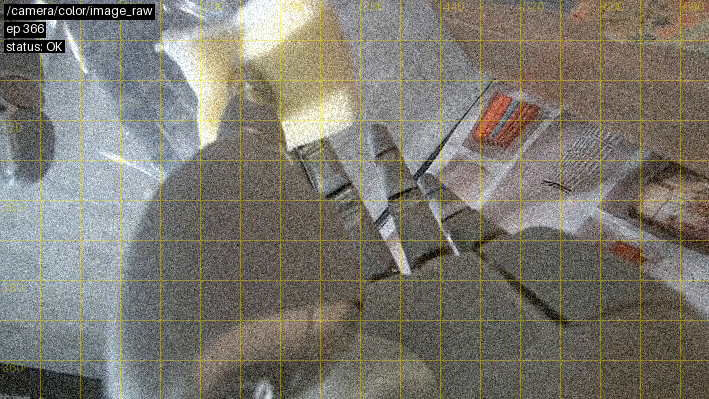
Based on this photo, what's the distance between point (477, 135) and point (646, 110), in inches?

15.0

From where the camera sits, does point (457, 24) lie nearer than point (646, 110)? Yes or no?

No.

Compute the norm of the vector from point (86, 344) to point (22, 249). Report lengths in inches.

15.1

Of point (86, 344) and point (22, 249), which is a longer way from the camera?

point (86, 344)

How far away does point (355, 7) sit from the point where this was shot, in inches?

26.9

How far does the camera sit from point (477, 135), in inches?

30.7

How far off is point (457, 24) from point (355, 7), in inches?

8.9

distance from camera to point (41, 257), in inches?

31.1

